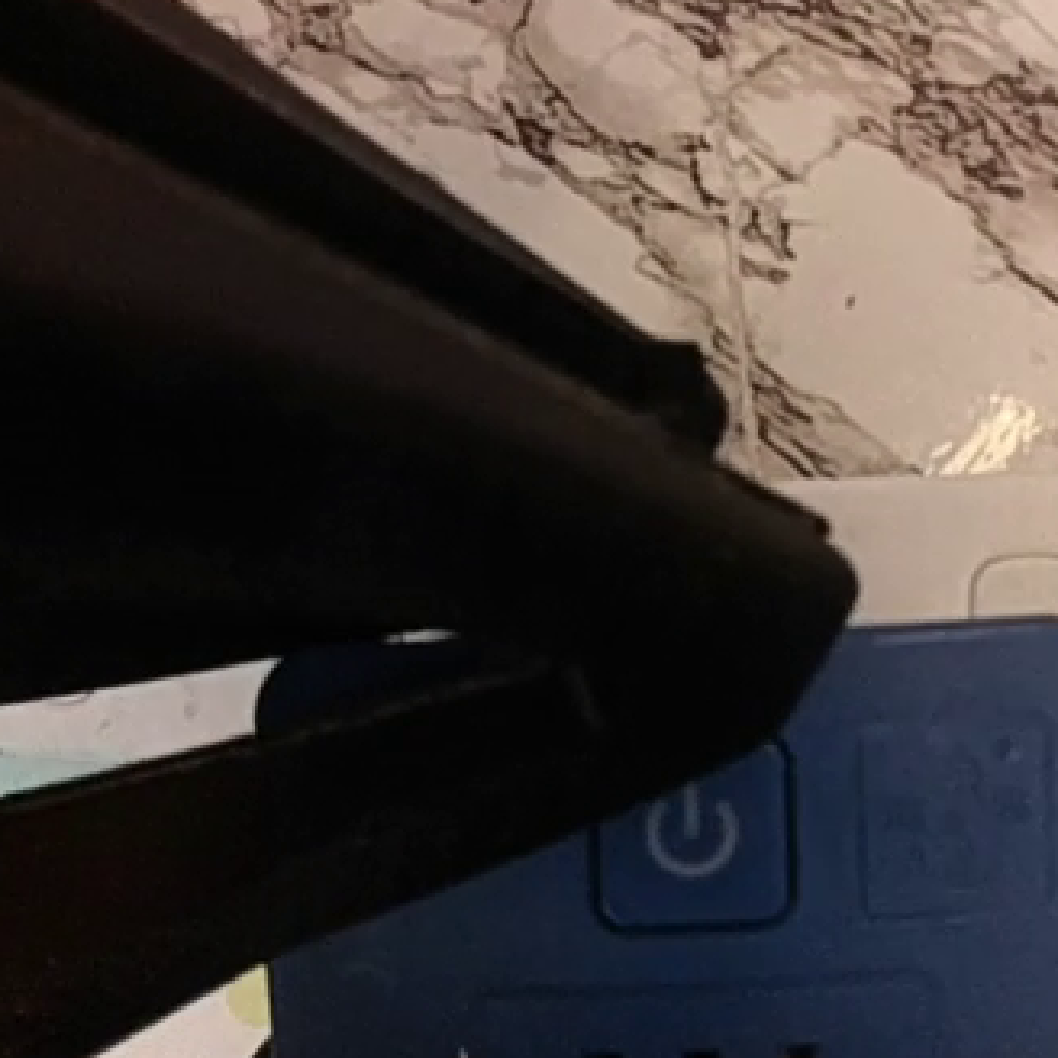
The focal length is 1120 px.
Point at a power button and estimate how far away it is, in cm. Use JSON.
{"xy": [698, 862], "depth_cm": 6.6}
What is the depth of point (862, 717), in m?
0.068
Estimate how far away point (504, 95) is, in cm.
17.7
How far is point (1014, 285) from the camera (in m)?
0.168
